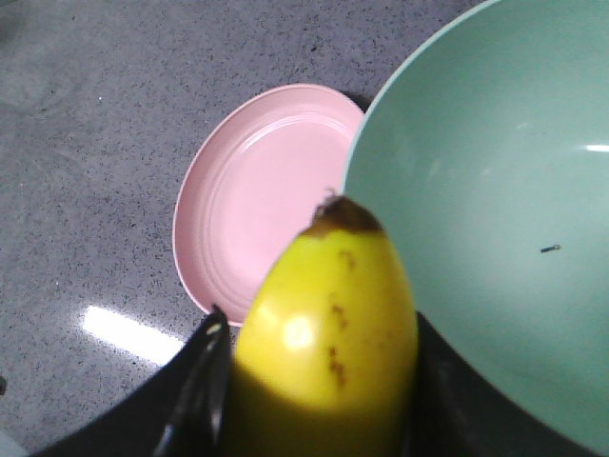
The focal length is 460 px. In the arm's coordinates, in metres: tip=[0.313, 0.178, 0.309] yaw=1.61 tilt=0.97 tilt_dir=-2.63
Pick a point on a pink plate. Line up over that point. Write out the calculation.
Pink plate: pixel (259, 176)
Going straight down, the gripper lands at: (310, 345)
Error right in the picture ≈ -0.159 m
Error up in the picture ≈ 0.192 m
Picture right, in the arm's axes = (cos(yaw), sin(yaw)) = (cos(1.61), sin(1.61)) = (-0.039, 0.999)
Picture up, in the arm's axes = (-sin(yaw), cos(yaw)) = (-0.999, -0.039)
Move = error right · picture right + error up · picture up = -0.159 · (-0.039, 0.999) + 0.192 · (-0.999, -0.039) = (-0.186, -0.166) m
Goal = tip + move = (0.313, 0.178) + (-0.186, -0.166) = (0.127, 0.012) m
Distance to move = √((-0.186)² + (-0.166)²) = 0.249 m
Lined up already (within 0.02 m)? 0.249 ≥ 0.02, so no
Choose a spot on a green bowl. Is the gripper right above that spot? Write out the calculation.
Green bowl: pixel (479, 162)
Going straight down, the gripper lands at: (310, 345)
Error right in the picture ≈ 0.022 m
Error up in the picture ≈ 0.127 m
Picture right, in the arm's axes = (cos(yaw), sin(yaw)) = (cos(1.61), sin(1.61)) = (-0.039, 0.999)
Picture up, in the arm's axes = (-sin(yaw), cos(yaw)) = (-0.999, -0.039)
Move = error right · picture right + error up · picture up = 0.022 · (-0.039, 0.999) + 0.127 · (-0.999, -0.039) = (-0.128, 0.017) m
Goal = tip + move = (0.313, 0.178) + (-0.128, 0.017) = (0.185, 0.195) m
Distance to move = √((-0.128)² + 0.017²) = 0.129 m
Lined up (within 0.02 m)? 0.129 ≥ 0.02, so no
